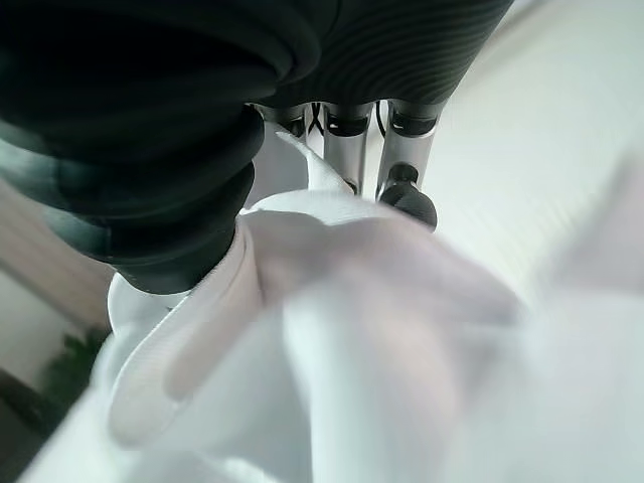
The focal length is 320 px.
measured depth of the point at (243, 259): 9 cm
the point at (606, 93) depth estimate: 35 cm
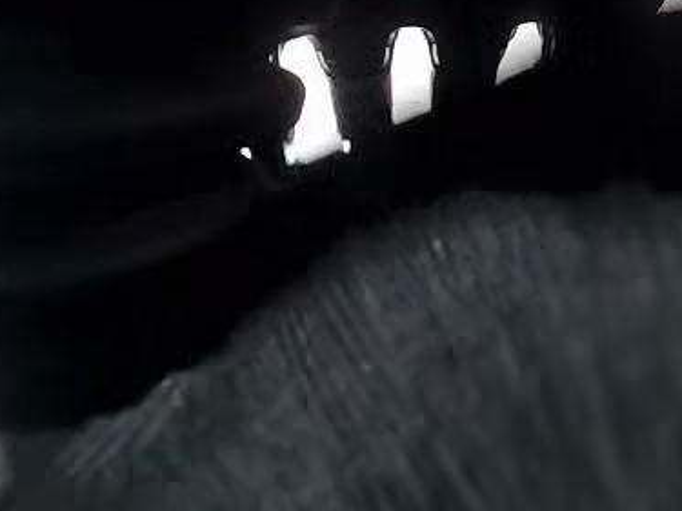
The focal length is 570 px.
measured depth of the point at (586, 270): 6 cm
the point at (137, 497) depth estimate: 7 cm
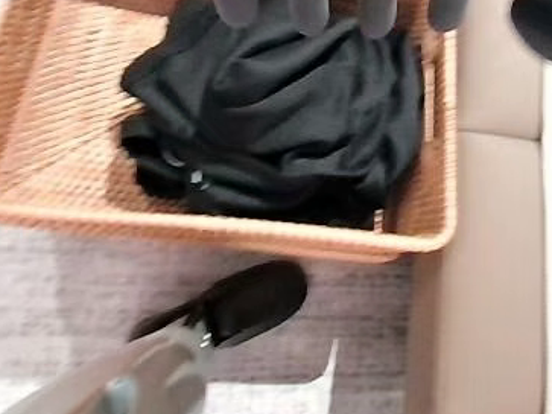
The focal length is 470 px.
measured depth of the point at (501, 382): 38 cm
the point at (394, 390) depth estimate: 63 cm
